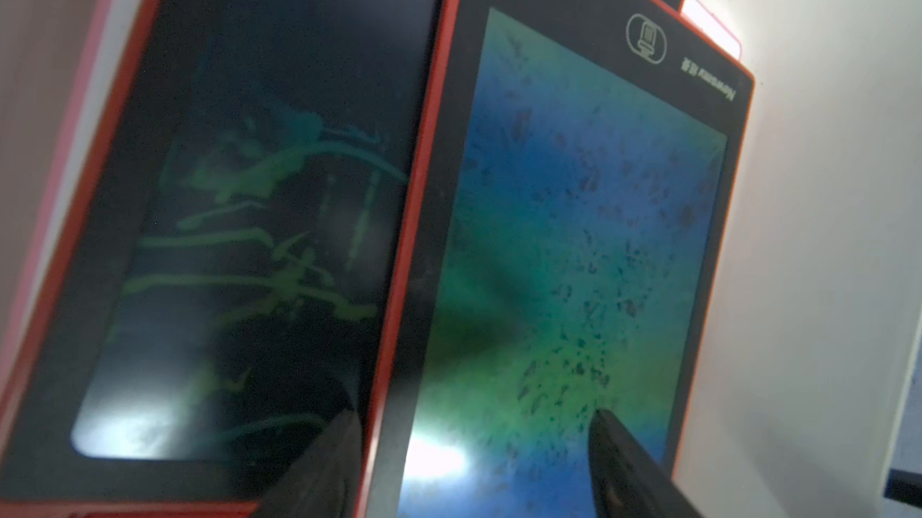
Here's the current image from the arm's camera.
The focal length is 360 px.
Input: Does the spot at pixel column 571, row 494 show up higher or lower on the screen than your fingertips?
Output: In the photo, the spot at pixel column 571, row 494 appears lower than the fingertips.
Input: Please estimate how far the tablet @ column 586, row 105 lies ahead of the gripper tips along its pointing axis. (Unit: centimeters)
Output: The tablet @ column 586, row 105: 5.4 centimeters.
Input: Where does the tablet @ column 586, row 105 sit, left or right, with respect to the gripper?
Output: Going by the photo, right.
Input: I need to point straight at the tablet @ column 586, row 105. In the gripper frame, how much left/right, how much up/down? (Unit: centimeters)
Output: Shift 3.8 centimeters to the right and 7.0 centimeters up.
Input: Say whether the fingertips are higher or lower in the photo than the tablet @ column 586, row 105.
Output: The fingertips are lower in the photo.
